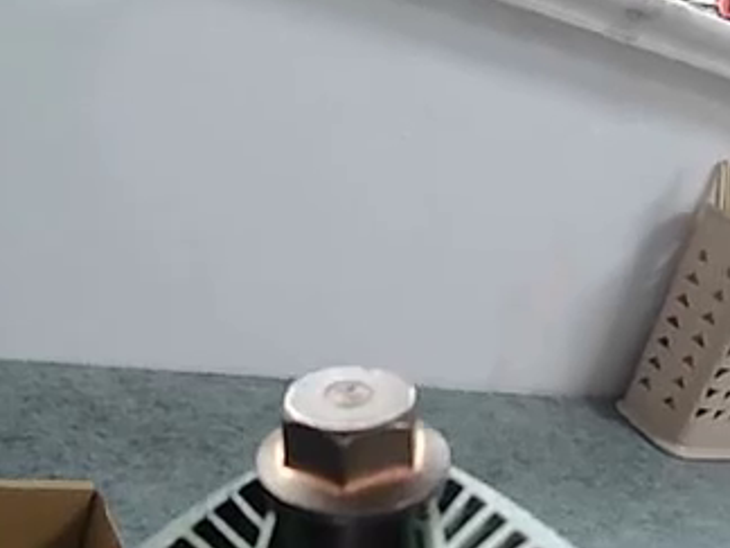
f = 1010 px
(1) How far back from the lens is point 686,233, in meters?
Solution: around 0.679 meters
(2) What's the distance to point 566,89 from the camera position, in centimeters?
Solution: around 58.3 centimeters
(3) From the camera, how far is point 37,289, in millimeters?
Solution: around 499 millimeters
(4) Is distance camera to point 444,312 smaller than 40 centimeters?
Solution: no
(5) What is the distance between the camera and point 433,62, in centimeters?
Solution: around 53.8 centimeters
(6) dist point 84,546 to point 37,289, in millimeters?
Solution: around 179 millimeters
